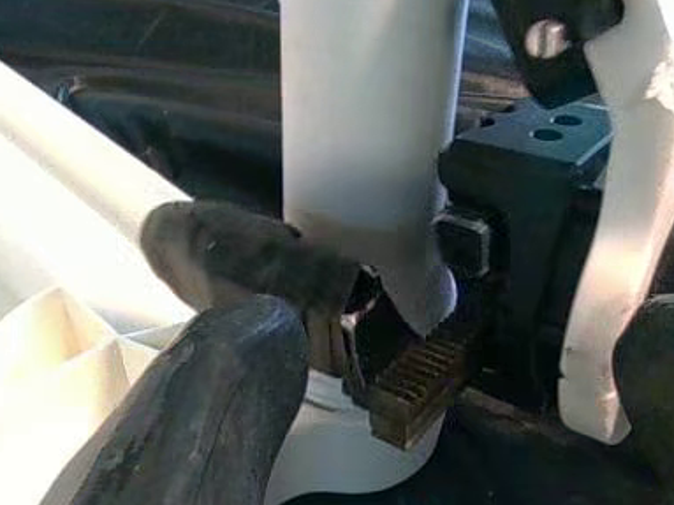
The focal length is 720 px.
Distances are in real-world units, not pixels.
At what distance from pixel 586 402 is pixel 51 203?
16.4 centimetres

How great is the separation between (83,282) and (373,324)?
0.096 meters

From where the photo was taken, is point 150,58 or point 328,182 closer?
point 328,182

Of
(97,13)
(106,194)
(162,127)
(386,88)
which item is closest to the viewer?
(386,88)

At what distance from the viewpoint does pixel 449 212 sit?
0.405 ft

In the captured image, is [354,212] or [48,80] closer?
[354,212]

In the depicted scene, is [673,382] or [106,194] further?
[106,194]

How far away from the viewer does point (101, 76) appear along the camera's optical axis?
12.24 inches

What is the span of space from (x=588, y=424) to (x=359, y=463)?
0.061 meters

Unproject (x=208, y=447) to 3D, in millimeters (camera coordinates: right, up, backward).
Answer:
(-12, -18, -66)

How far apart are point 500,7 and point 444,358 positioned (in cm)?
5.7

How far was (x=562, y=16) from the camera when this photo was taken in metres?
0.095

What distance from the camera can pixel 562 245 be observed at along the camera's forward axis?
112 millimetres

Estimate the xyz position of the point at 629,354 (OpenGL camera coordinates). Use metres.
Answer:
(0.042, -0.015, -0.097)

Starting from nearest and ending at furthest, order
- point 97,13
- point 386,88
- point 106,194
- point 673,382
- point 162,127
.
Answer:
1. point 673,382
2. point 386,88
3. point 106,194
4. point 162,127
5. point 97,13

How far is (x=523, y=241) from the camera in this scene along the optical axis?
0.378 feet

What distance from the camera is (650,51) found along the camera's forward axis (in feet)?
0.300

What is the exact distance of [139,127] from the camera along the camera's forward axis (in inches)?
11.08

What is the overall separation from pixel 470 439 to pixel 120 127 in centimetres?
18.4

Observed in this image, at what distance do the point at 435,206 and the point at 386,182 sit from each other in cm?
1.2

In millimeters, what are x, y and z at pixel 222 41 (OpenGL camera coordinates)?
(-53, 99, -346)

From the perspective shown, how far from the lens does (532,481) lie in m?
0.168

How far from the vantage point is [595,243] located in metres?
0.102
